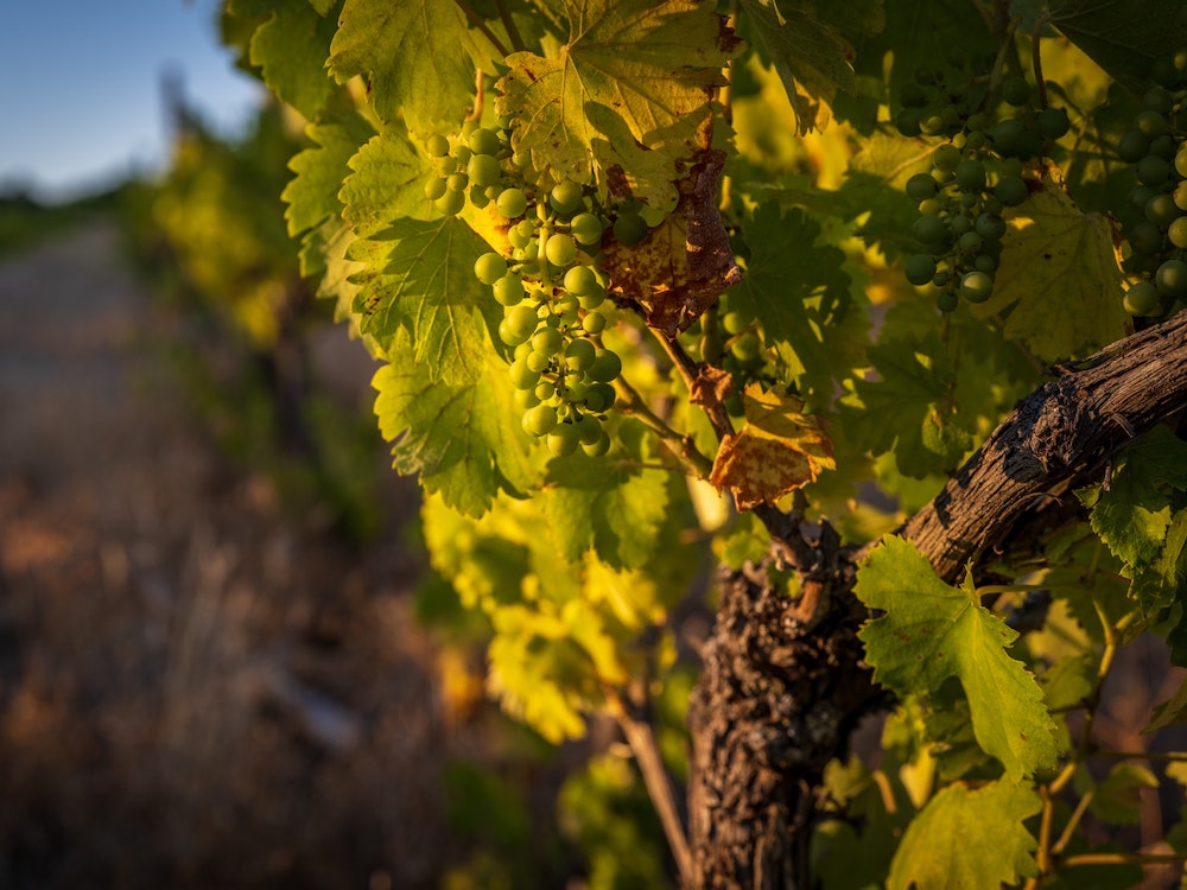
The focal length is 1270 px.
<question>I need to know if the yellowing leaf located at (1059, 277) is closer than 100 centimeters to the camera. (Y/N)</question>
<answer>Y</answer>
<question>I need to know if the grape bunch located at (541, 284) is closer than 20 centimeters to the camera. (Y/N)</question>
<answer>N</answer>
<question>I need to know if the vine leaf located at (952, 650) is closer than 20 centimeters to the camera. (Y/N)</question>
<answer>N</answer>
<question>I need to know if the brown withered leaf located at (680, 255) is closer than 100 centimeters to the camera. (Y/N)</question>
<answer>Y</answer>
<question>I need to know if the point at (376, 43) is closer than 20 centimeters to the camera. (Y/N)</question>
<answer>N</answer>
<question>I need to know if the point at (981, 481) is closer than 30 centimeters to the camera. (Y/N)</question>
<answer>N</answer>
